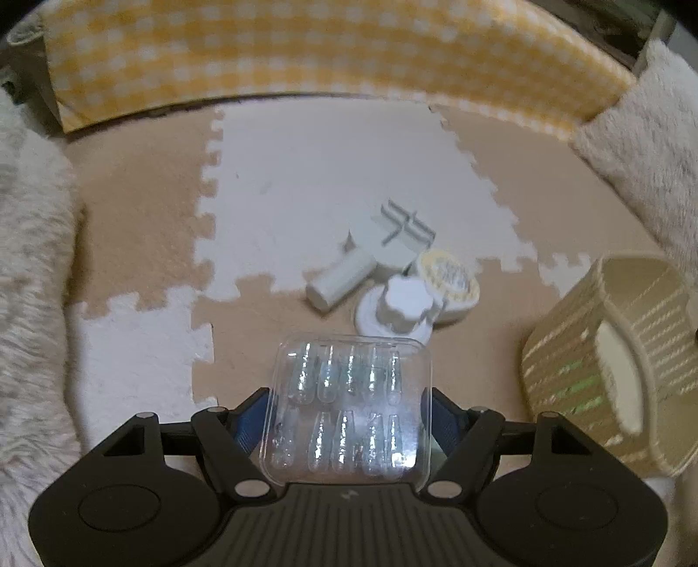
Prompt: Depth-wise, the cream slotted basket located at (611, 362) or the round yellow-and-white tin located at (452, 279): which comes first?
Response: cream slotted basket

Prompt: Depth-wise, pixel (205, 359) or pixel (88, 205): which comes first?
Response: pixel (205, 359)

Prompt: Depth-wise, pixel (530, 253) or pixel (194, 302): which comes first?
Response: pixel (194, 302)

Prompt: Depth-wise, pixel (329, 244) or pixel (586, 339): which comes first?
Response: pixel (586, 339)

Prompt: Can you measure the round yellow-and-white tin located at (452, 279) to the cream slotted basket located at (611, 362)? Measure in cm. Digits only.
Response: 11.5

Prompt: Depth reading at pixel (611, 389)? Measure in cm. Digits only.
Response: 11.7

